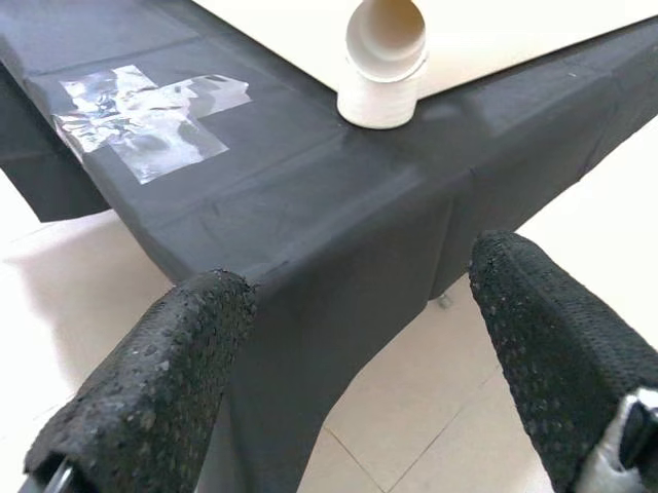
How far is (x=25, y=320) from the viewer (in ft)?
3.043

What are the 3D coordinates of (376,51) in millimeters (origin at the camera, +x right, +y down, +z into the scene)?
(26, -121, 255)

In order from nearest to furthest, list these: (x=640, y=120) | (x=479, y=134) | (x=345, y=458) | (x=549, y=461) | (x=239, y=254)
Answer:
1. (x=549, y=461)
2. (x=239, y=254)
3. (x=479, y=134)
4. (x=640, y=120)
5. (x=345, y=458)

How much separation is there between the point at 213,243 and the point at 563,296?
18.9 cm

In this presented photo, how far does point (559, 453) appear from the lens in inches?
2.63

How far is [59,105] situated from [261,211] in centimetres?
20.6

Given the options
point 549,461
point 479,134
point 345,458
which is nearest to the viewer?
point 549,461

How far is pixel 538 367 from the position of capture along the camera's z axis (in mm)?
73

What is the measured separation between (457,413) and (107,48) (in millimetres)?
835

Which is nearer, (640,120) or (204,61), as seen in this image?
(204,61)

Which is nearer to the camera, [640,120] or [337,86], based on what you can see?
[337,86]

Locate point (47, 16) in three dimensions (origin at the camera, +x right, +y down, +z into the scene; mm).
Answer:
(-303, -247, 438)

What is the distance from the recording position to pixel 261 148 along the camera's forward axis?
11.41 inches

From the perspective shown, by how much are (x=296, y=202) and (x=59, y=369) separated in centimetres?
85.0

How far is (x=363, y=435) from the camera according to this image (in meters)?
0.809

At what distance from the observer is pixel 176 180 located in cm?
26.4

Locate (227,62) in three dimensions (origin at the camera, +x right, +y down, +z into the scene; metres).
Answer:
(-0.097, -0.170, 0.377)

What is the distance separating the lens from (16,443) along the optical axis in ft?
2.458

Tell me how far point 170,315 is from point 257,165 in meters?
0.217

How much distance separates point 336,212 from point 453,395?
2.445 feet

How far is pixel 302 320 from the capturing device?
233mm

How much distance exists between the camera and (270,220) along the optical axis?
0.242 metres
